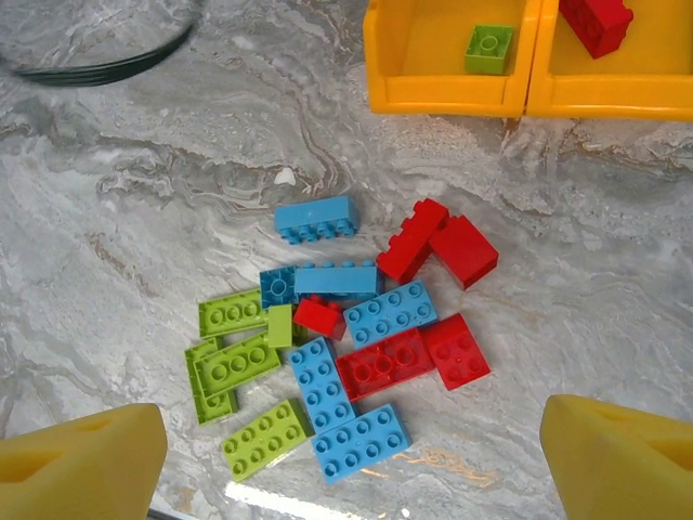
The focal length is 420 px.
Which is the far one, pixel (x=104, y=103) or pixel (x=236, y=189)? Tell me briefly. Pixel (x=104, y=103) sits farther back.
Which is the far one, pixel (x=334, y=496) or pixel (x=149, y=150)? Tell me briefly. Pixel (x=149, y=150) sits farther back.
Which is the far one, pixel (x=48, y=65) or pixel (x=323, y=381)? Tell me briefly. Pixel (x=48, y=65) sits farther back.
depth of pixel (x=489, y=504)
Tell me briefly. The camera is 27.4 centimeters from pixel (x=489, y=504).
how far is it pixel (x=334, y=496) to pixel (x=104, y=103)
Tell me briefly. It comes to 48.6 centimeters.
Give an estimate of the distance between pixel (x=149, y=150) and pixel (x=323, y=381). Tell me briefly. Roughly 31.5 centimeters.
